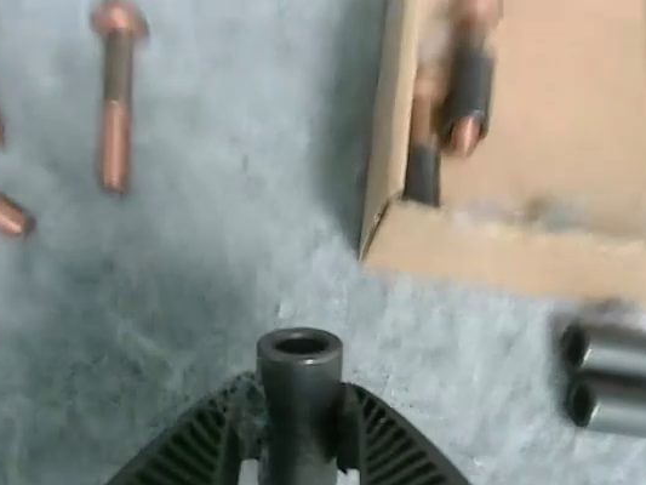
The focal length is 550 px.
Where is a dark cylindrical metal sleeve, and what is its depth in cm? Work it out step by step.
Position in the image: (299, 364)
Edges: (268, 416), (338, 415)
Size in pixels = sqrt((338 - 268)^2 + (416 - 415)^2) = 70 px
True size ≈ 1.5 cm
Distance from the camera = focal length * true size / size in pixels = 550 * 1.5 / 70 = 11.8 cm
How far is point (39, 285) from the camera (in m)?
0.186
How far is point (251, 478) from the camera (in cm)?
17.1
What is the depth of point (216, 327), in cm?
18.8
